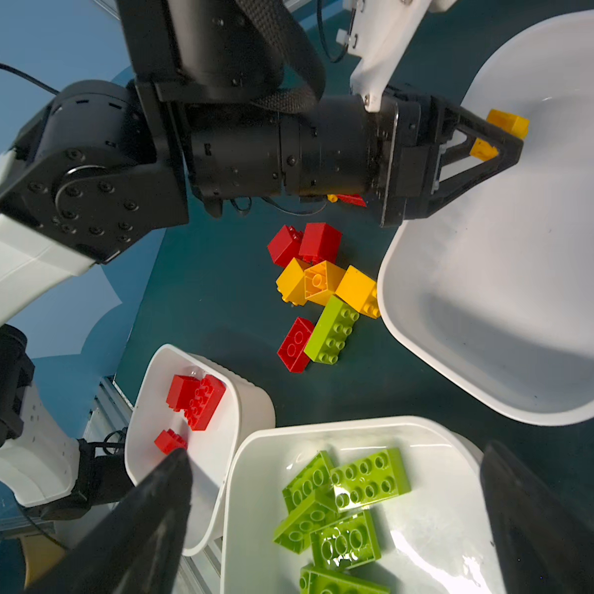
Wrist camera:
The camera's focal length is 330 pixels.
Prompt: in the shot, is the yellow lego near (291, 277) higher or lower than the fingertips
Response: higher

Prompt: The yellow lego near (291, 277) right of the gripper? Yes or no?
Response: no

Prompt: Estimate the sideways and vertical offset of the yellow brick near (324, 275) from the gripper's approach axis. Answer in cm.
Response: 0.1 centimeters to the left / 7.5 centimeters down

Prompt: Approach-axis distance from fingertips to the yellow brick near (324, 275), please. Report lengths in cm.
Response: 25.7 centimeters

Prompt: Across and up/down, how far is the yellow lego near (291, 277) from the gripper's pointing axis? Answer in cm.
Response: 4.0 centimeters to the left / 9.3 centimeters down

